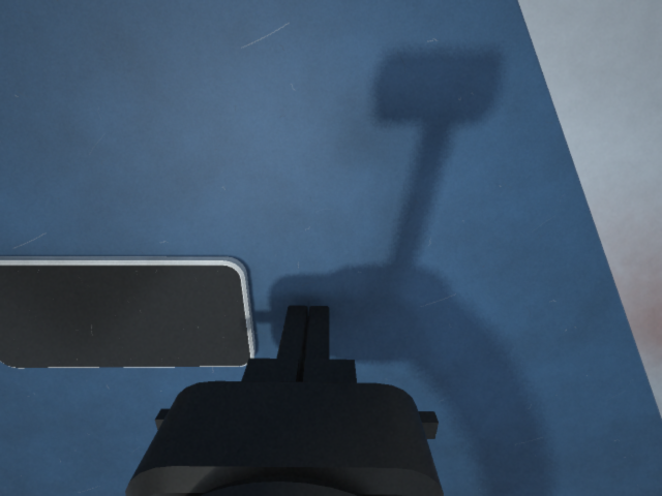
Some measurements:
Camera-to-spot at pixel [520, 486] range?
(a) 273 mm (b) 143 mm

a

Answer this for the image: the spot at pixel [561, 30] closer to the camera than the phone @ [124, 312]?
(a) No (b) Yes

a

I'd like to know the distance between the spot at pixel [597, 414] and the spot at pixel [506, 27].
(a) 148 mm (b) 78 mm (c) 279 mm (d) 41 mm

c

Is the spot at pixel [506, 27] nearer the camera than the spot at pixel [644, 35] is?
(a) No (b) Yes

b

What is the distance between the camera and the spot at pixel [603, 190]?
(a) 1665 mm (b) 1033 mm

b

